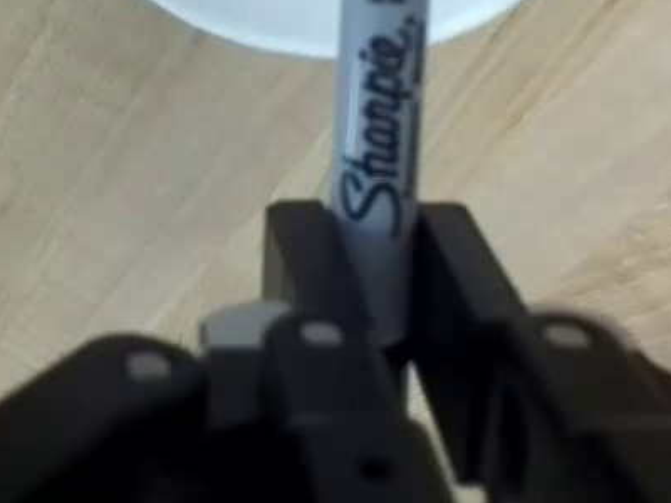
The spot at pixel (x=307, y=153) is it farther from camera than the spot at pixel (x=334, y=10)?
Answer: yes
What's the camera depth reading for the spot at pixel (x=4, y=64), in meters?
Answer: 0.362
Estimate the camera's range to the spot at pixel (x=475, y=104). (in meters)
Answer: 0.344
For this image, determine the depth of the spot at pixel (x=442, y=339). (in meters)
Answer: 0.156
